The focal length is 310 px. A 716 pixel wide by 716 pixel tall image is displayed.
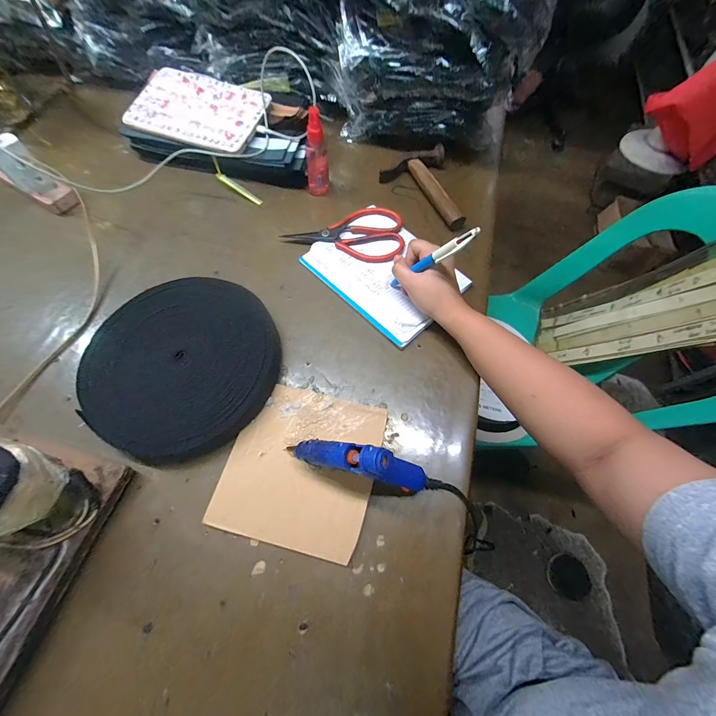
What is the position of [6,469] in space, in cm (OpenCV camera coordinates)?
(-25.4, 8.1, 22.3)

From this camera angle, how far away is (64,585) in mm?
278

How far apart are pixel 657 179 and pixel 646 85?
1.040 meters

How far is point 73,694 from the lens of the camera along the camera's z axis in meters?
0.258

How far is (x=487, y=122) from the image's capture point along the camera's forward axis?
552mm

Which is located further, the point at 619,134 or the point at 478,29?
the point at 619,134

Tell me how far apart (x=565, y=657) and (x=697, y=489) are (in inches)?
11.18

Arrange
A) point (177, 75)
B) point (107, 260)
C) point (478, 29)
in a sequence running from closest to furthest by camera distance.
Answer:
point (478, 29) → point (107, 260) → point (177, 75)

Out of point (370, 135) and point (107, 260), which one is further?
point (370, 135)

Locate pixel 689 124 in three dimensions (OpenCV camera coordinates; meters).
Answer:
(1.137, -0.802, 1.059)

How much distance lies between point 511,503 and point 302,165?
3.595ft

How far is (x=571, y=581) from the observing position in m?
0.907

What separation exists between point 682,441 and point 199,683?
124.5cm

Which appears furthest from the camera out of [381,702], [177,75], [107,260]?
[177,75]

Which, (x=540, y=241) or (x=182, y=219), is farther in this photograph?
(x=540, y=241)

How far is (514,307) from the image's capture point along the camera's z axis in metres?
0.765

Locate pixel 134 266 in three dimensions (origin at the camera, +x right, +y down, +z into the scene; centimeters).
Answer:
(-32.1, -13.1, 44.3)

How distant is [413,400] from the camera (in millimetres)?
372

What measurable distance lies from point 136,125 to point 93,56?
0.843 feet

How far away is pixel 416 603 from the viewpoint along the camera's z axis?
0.957 feet

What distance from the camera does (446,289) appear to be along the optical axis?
367mm

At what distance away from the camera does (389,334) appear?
0.401 m

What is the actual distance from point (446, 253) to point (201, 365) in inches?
12.04
